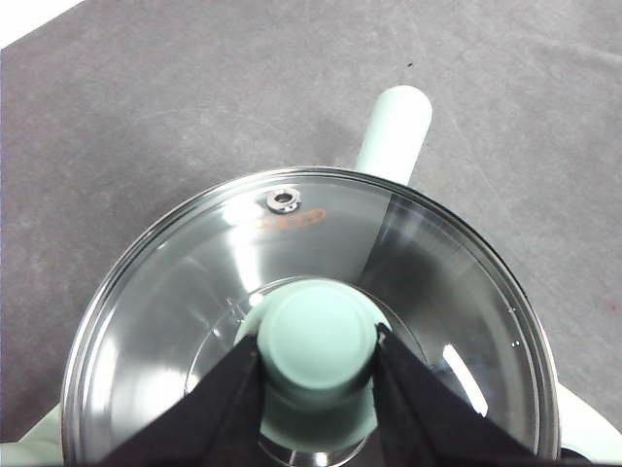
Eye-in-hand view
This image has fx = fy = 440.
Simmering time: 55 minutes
Operator: From where this photo was taken, how far away is the lid at [174, 292], in millimeters? A rough figure will do.
Robot: 168
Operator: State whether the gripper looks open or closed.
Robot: Closed around the knob
Operator: farther from camera: the surface at [407, 100] or the green knob at [319, 341]?
Robot: surface at [407, 100]
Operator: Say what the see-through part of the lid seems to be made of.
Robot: It seems to be made of clear glass.
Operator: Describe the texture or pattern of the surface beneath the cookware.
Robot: Fine grey speckles
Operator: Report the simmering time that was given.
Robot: The simmering time is 55 minutes.
Operator: Can you tell how far the side handle at [396, 130] is from the camera, in millimeters? A rough figure will do.
Robot: 222
Operator: depth of the surface at [531, 375]
(in millimeters) A rough figure will do.
Robot: 153
